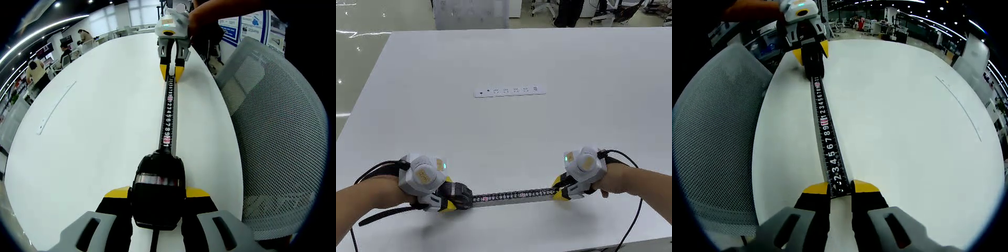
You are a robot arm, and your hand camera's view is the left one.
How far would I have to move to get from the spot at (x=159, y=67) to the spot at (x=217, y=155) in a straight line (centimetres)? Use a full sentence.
The distance separating the spot at (x=159, y=67) and the spot at (x=217, y=155) is roughly 35.3cm.

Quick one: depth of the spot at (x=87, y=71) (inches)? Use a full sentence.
The spot at (x=87, y=71) sits 17.2in from the camera.

